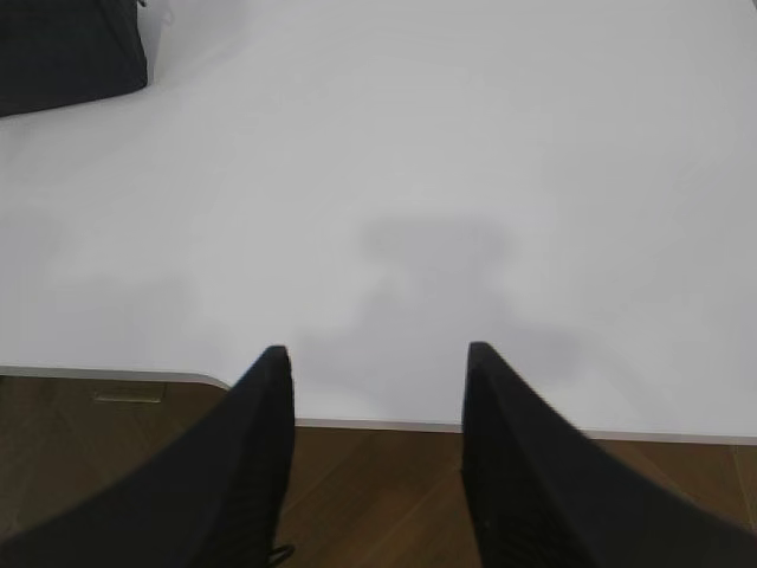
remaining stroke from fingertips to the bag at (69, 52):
37.3 cm.
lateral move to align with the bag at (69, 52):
Left by 22.4 cm.
